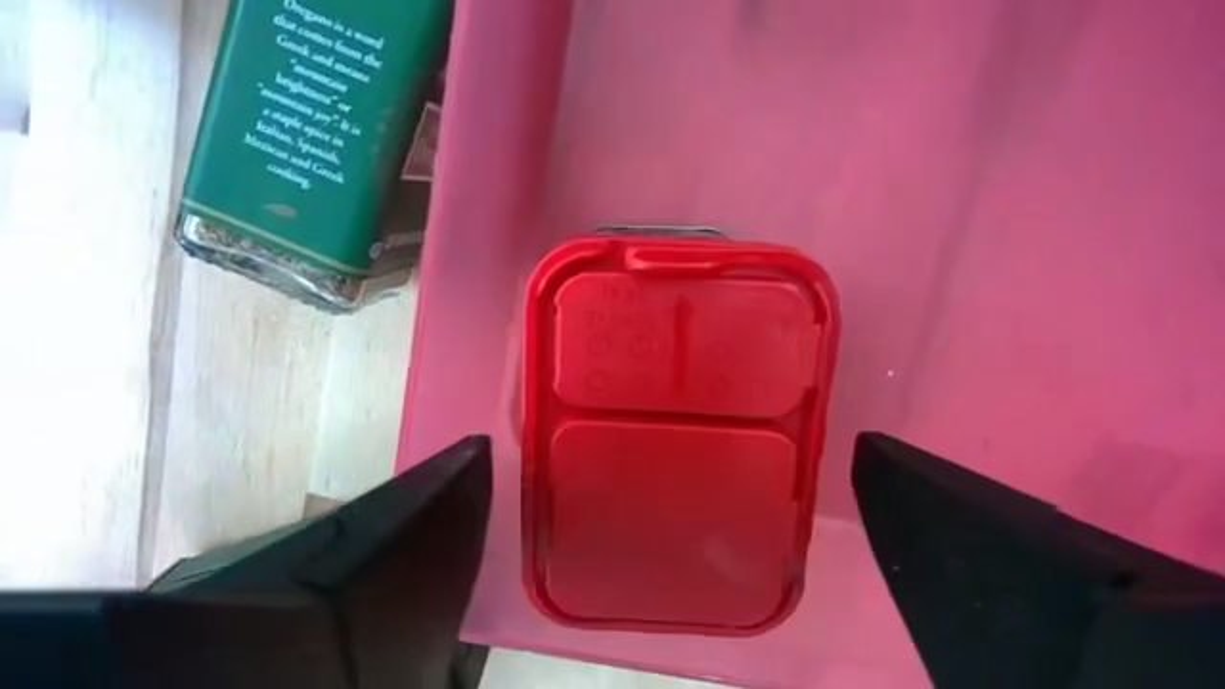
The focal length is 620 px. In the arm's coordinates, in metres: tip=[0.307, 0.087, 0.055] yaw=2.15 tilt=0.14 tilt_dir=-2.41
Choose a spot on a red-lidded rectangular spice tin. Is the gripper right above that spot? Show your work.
Red-lidded rectangular spice tin: pixel (674, 456)
Spot straight below the gripper: (675, 458)
Offset right in the picture ≈ -0.001 m
Offset up in the picture ≈ 0.006 m
Picture right, in the arm's axes = (cos(yaw), sin(yaw)) = (cos(2.15), sin(2.15)) = (-0.547, 0.837)
Picture up, in the arm's axes = (-sin(yaw), cos(yaw)) = (-0.837, -0.547)
Move = offset right × picture right + offset up × picture up = -0.001 × (-0.547, 0.837) + 0.006 × (-0.837, -0.547) = (-0.004, -0.004) m
New position = tip + move = (0.307, 0.087) + (-0.004, -0.004) = (0.303, 0.083) m
Distance to move = √((-0.004)² + (-0.004)²) = 0.006 m
Lined up (within 0.02 m)? 0.006 < 0.02, so yes
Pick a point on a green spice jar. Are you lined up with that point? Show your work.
Green spice jar: pixel (307, 155)
Spot straight below the gripper: (675, 458)
Offset right in the picture ≈ -0.073 m
Offset up in the picture ≈ 0.054 m
Picture right, in the arm's axes = (cos(yaw), sin(yaw)) = (cos(2.15), sin(2.15)) = (-0.547, 0.837)
Picture up, in the arm's axes = (-sin(yaw), cos(yaw)) = (-0.837, -0.547)
Move = offset right × picture right + offset up × picture up = -0.073 × (-0.547, 0.837) + 0.054 × (-0.837, -0.547) = (-0.005, -0.091) m
New position = tip + move = (0.307, 0.087) + (-0.005, -0.091) = (0.302, -0.004) m
Distance to move = √((-0.005)² + (-0.091)²) = 0.091 m
Lined up (within 0.02 m)? 0.091 ≥ 0.02, so no
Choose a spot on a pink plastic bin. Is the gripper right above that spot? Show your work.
Pink plastic bin: pixel (996, 228)
Spot straight below the gripper: (675, 458)
Offset right in the picture ≈ 0.091 m
Offset up in the picture ≈ 0.039 m
Picture right, in the arm's axes = (cos(yaw), sin(yaw)) = (cos(2.15), sin(2.15)) = (-0.547, 0.837)
Picture up, in the arm's axes = (-sin(yaw), cos(yaw)) = (-0.837, -0.547)
Move = offset right × picture right + offset up × picture up = 0.091 × (-0.547, 0.837) + 0.039 × (-0.837, -0.547) = (-0.082, 0.055) m
New position = tip + move = (0.307, 0.087) + (-0.082, 0.055) = (0.225, 0.142) m
Distance to move = √((-0.082)² + 0.055²) = 0.099 m
Lined up (within 0.02 m)? 0.099 ≥ 0.02, so no
